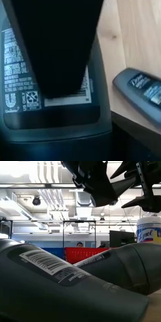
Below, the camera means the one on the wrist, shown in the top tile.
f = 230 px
measured distance the surface at x=142, y=76 to the grey oval container @ x=51, y=120: 21 centimetres
depth of the grey oval container @ x=51, y=120: 7 centimetres
depth at the surface at x=30, y=120: 7 centimetres
est. distance the surface at x=30, y=120 to the surface at x=37, y=71: 2 centimetres
